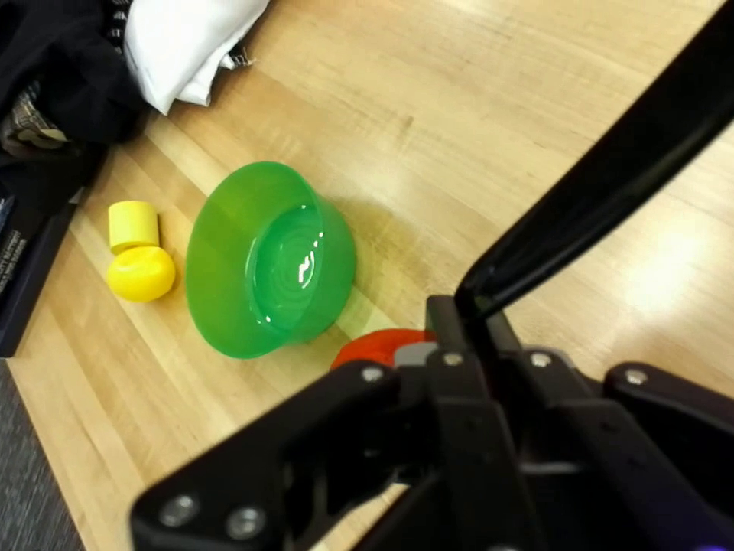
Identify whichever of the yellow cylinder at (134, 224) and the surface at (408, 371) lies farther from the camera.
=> yellow cylinder at (134, 224)
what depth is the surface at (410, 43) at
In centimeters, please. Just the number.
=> 35.2
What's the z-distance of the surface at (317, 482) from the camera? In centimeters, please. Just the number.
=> 10.0
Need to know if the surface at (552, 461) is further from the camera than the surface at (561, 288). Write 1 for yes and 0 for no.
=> 0
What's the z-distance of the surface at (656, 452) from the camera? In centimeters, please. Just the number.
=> 9.0
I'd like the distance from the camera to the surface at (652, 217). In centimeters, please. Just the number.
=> 25.6
